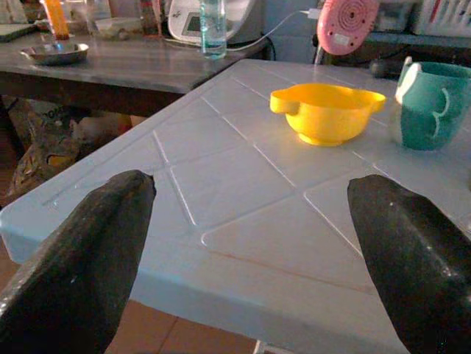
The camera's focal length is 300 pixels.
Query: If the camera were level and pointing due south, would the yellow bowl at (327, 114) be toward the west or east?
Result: west
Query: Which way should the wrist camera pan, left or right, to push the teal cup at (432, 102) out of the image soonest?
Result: left
